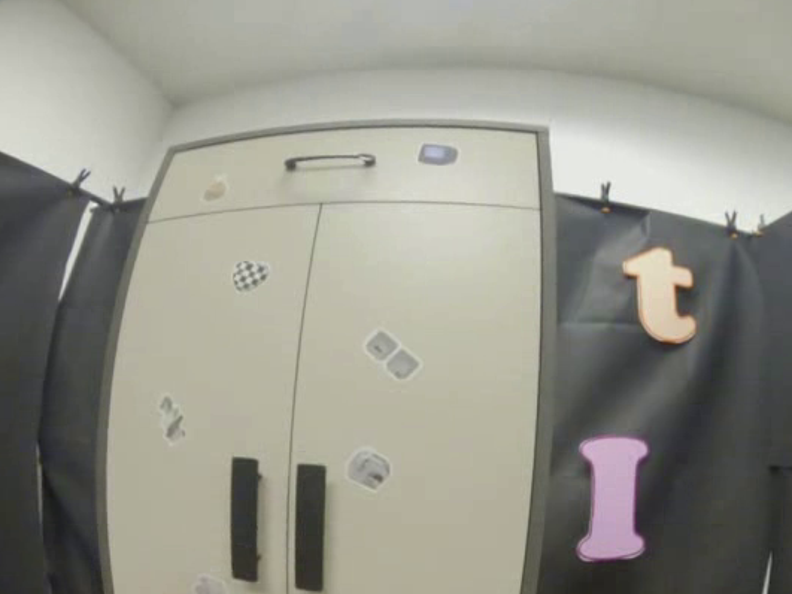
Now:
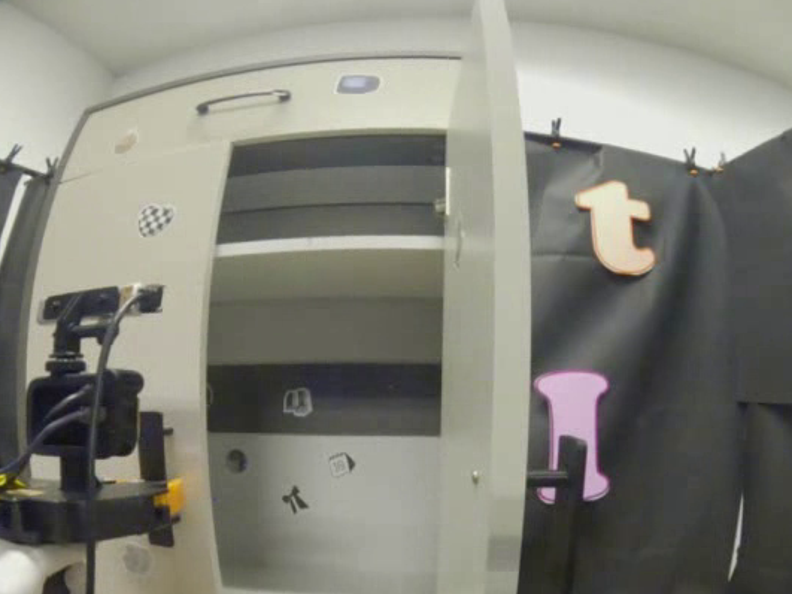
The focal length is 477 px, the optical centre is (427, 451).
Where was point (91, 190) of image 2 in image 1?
[181, 234]
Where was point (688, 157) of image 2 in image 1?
[729, 220]
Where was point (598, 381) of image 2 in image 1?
[639, 446]
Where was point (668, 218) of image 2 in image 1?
[710, 285]
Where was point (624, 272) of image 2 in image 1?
[666, 340]
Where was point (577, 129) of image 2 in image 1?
[626, 193]
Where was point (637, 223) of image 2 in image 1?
[680, 290]
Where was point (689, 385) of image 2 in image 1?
[725, 448]
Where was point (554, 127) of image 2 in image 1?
[603, 191]
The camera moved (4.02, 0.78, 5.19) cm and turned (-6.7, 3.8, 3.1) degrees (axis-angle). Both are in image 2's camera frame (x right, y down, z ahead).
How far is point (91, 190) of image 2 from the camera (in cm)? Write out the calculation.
Same point in image 1: (181, 234)
Lens distortion: too large to triangulate
Estimated depth ≈ 38.4 cm
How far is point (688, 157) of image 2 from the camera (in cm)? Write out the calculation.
Same point in image 1: (729, 220)
Lens distortion: too large to triangulate
Estimated depth ≈ 94.2 cm
